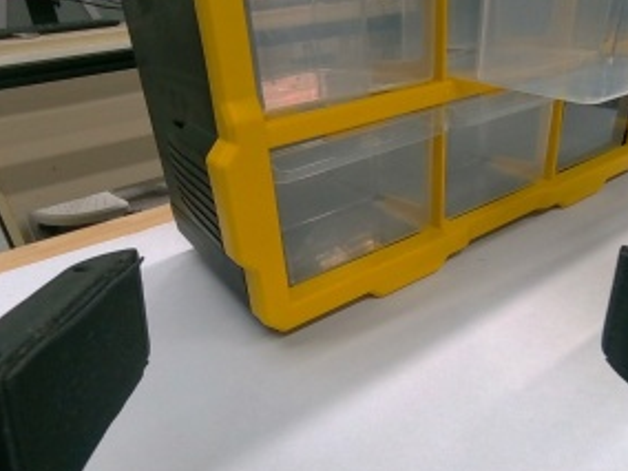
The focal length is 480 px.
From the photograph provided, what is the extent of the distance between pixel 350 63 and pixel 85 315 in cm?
20.3

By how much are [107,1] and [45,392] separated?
1.984 m

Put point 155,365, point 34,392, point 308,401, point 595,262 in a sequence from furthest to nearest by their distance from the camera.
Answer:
1. point 595,262
2. point 155,365
3. point 308,401
4. point 34,392

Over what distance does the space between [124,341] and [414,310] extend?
0.718 ft

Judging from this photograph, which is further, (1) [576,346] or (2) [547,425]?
(1) [576,346]

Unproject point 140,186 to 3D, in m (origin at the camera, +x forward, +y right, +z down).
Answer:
(1.472, -0.528, -0.148)

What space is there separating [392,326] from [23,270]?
0.289 m

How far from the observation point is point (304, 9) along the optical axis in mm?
219

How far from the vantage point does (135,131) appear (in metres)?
1.416

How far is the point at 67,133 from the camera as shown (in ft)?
4.310

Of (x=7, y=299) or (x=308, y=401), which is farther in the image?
(x=7, y=299)

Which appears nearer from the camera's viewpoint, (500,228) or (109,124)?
(500,228)

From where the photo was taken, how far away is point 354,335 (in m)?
0.266

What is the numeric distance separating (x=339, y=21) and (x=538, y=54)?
9.7 cm

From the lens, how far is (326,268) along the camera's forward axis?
11.06 inches

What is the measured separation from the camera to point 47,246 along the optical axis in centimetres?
45.5

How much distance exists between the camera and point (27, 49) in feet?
3.887

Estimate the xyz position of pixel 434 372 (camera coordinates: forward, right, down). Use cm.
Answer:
(23.5, 6.0, 6.8)

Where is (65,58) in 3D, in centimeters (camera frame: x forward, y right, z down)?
(95.9, -49.4, -35.1)

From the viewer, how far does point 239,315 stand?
0.294m

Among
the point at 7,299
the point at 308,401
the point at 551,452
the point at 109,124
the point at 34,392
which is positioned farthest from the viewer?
the point at 109,124

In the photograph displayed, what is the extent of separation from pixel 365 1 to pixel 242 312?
0.615 feet

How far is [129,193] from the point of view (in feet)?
4.790
